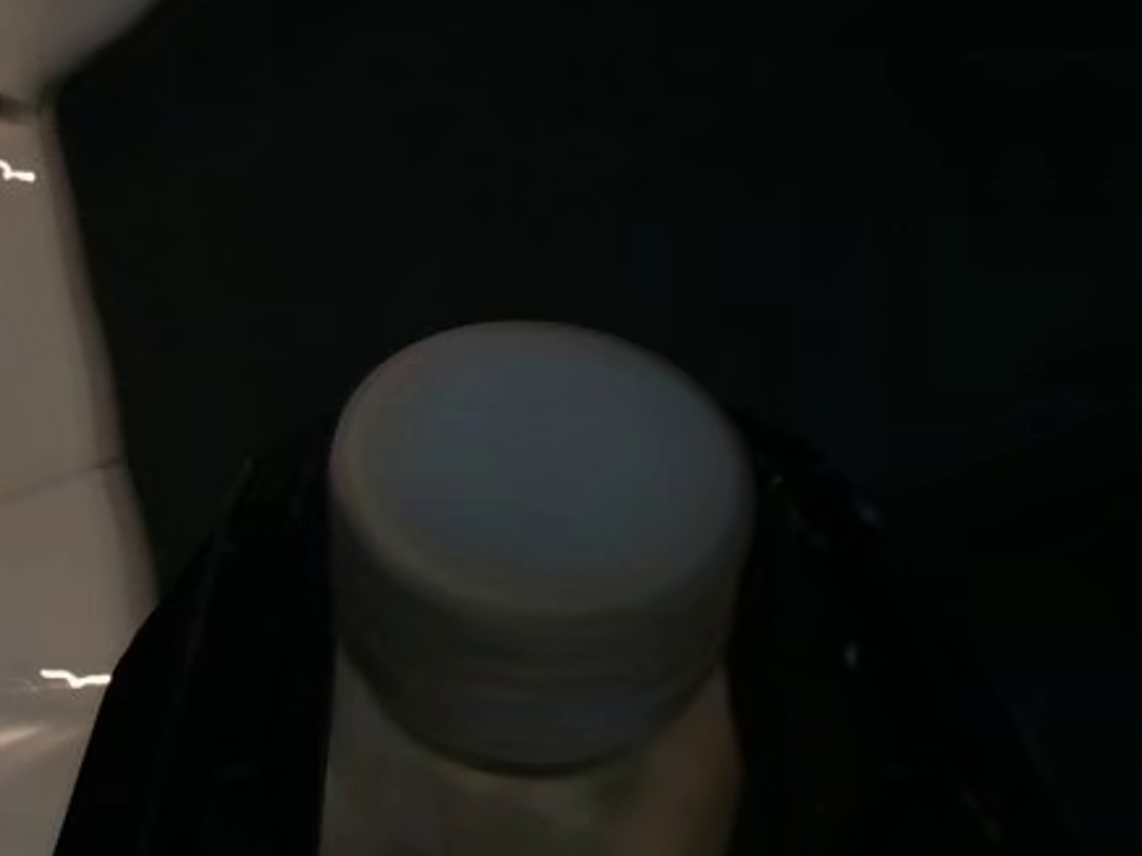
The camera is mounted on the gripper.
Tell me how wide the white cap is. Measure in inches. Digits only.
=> 1.2
